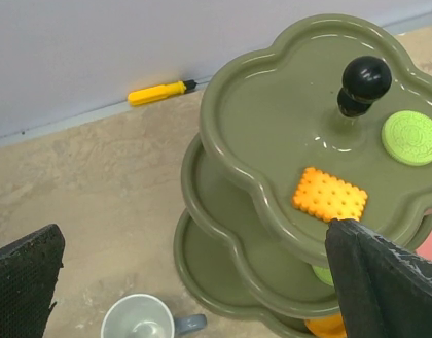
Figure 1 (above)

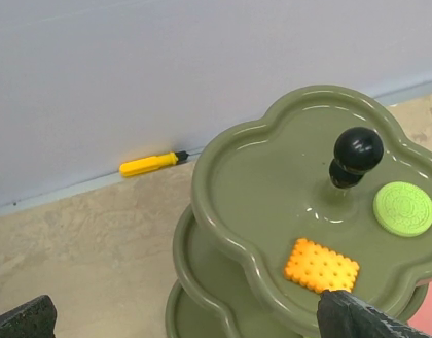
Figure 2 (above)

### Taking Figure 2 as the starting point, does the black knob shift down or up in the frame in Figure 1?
up

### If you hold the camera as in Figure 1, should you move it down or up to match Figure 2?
up

